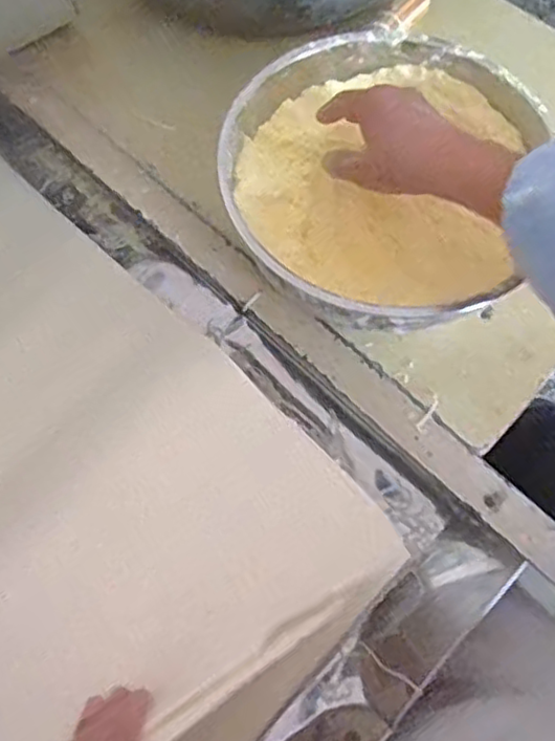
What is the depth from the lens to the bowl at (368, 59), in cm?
52.9
